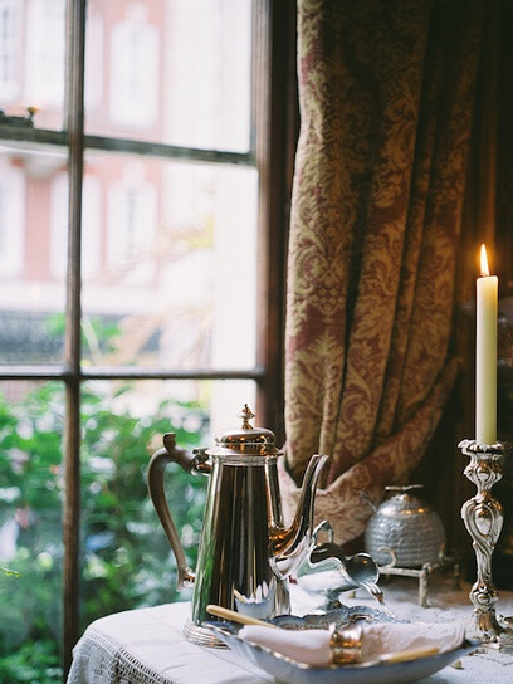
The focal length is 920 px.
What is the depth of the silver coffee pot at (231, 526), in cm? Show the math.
Opposite edges: (219, 437), (219, 645)
Physical size ≈ 25.2 cm
Size in pixels = 645 − 437 = 208 px
Depth = focal length × physical size ÷ size in pixels = 920 × 25.2 ÷ 208 = 111.5 cm
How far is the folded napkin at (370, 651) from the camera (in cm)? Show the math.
Opposite edges: (241, 639), (466, 635)
Physical size ≈ 23.4 cm
Size in pixels = √((466 − 241)² + (639 − 635)²) = 225 px
Depth = focal length × physical size ÷ size in pixels = 920 × 23.4 ÷ 225 = 95.7 cm
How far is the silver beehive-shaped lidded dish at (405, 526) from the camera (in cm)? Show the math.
Opposite edges: (410, 484), (410, 568)
Physical size ≈ 12.5 cm
Size in pixels = 568 − 484 = 84 px
Depth = focal length × physical size ÷ size in pixels = 920 × 12.5 ÷ 84 = 136.9 cm
